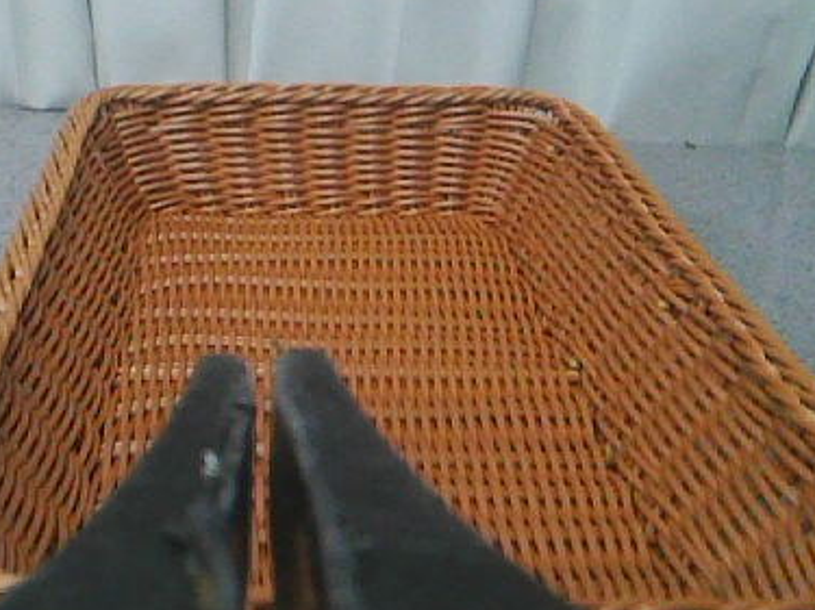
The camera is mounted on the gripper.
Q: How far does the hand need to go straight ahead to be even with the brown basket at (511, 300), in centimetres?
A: Approximately 30.4 centimetres.
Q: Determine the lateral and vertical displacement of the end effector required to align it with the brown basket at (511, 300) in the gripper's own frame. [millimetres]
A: Right 110 millimetres, down 135 millimetres.
